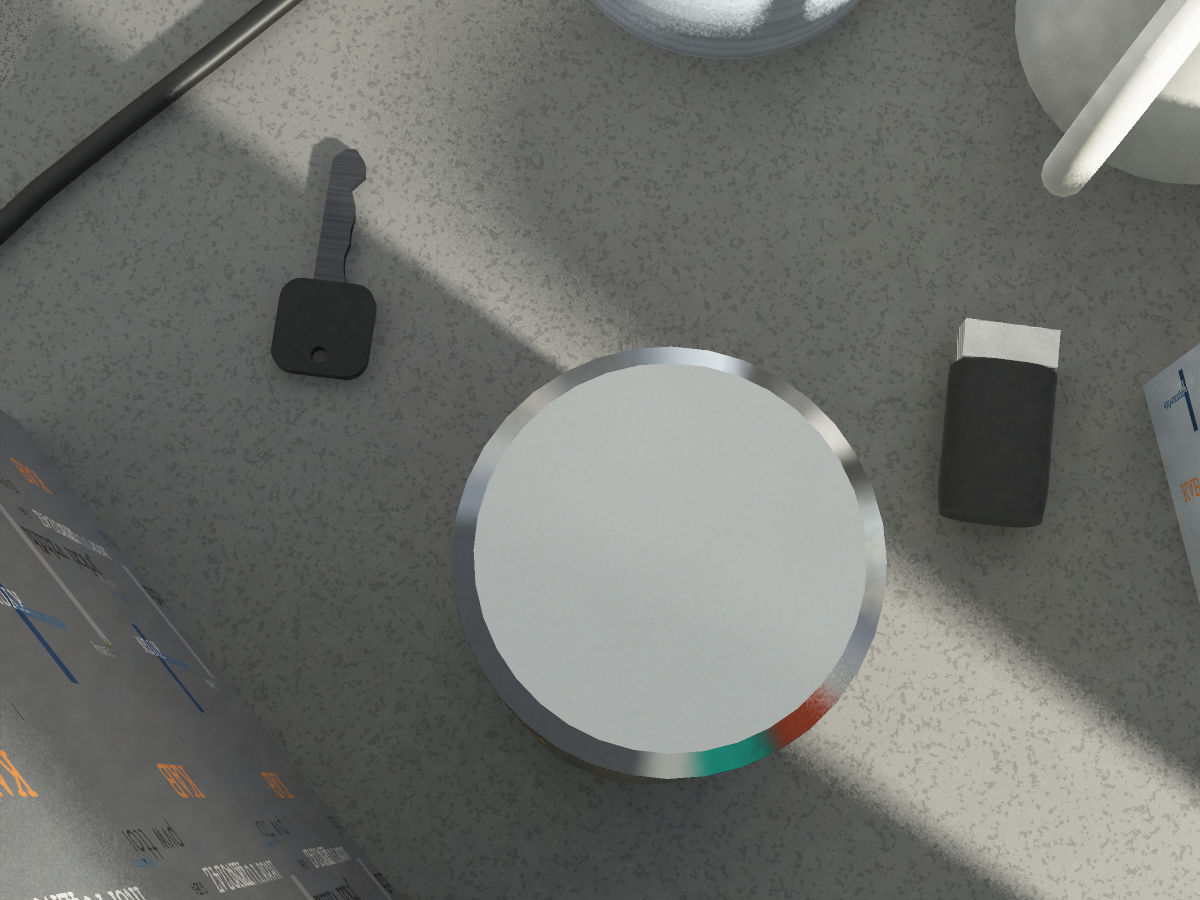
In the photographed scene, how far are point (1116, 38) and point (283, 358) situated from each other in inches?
7.95

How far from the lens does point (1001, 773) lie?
0.384 metres

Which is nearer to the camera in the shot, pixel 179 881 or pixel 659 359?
pixel 179 881

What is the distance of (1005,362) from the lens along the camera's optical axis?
1.263 ft

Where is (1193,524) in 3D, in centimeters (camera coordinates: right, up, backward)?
(13.6, -1.7, -38.7)

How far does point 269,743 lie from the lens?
0.373m

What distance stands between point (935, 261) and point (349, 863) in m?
0.196

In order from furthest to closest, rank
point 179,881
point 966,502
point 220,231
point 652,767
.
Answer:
point 220,231 → point 966,502 → point 652,767 → point 179,881

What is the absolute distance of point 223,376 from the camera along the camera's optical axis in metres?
0.402

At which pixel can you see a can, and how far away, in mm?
(668,564), 283 mm

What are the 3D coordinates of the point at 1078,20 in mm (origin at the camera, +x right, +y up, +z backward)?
(108, 97, -380)

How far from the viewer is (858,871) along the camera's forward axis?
1.246 ft

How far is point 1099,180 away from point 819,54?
0.075 meters

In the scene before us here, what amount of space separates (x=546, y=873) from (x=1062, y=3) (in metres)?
0.229

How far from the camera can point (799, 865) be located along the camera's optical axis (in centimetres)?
38.0

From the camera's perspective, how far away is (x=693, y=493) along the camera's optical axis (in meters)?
0.285

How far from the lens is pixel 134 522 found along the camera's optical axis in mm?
394

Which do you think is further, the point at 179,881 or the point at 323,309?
the point at 323,309
